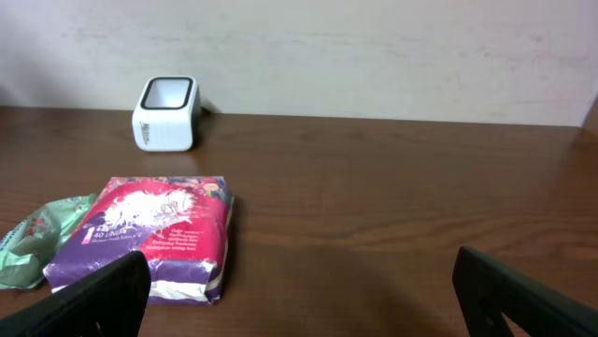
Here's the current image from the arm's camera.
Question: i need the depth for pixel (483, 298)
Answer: Its depth is about 8.1 cm.

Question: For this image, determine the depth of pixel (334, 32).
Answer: The camera is 52.2 cm from pixel (334, 32).

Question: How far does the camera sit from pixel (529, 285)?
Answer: Around 6.7 cm.

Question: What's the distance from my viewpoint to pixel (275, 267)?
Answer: Around 29.3 cm.

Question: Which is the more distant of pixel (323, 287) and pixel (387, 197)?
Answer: Pixel (387, 197).

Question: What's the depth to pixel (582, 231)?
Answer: Approximately 34.7 cm.

